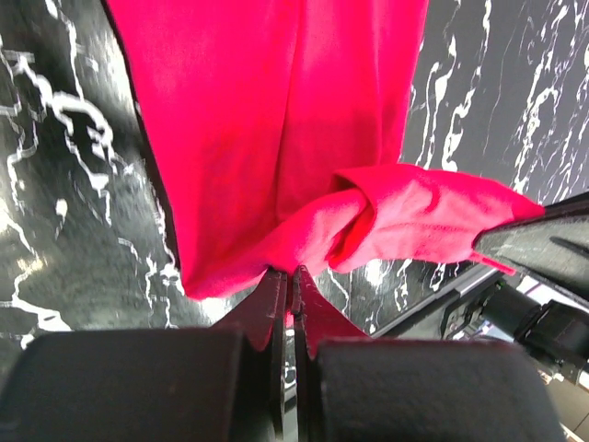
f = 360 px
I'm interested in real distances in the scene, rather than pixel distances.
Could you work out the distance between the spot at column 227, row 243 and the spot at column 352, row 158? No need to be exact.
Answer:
about 0.10 m
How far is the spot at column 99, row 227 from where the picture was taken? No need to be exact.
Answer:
about 0.19 m
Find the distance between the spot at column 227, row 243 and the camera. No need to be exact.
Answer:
about 0.22 m
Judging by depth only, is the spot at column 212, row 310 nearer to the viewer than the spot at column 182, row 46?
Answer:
no
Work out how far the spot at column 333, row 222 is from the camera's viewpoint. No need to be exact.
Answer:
about 0.16 m
